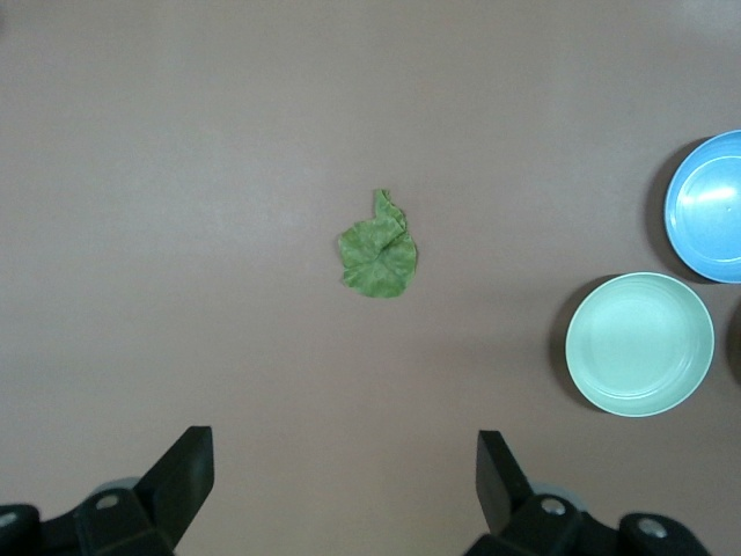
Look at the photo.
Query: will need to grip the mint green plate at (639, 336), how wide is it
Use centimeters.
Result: Approximately 19.4 centimeters.
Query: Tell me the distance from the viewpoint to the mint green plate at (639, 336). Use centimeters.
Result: Approximately 61.5 centimeters.
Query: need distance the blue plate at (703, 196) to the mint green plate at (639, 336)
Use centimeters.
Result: Approximately 20.5 centimeters.
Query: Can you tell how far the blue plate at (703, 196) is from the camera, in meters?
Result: Approximately 0.597 meters.
